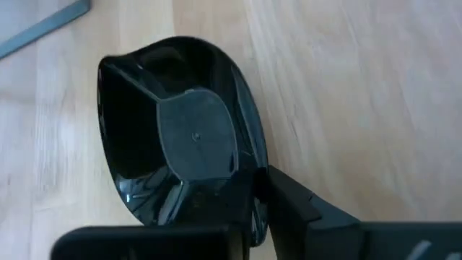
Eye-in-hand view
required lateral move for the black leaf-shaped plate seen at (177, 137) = left
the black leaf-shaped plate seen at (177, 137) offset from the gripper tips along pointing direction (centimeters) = 2.0
